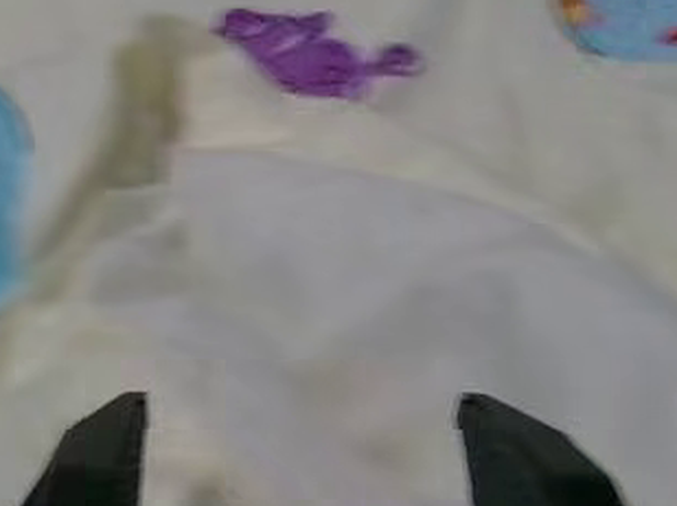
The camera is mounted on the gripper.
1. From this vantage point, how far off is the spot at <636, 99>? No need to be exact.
That's 9 inches.
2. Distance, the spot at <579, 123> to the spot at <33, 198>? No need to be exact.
They're about 5 inches apart.
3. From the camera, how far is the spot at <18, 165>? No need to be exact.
About 6 inches.
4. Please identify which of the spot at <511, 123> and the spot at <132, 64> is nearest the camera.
The closer one is the spot at <132, 64>.
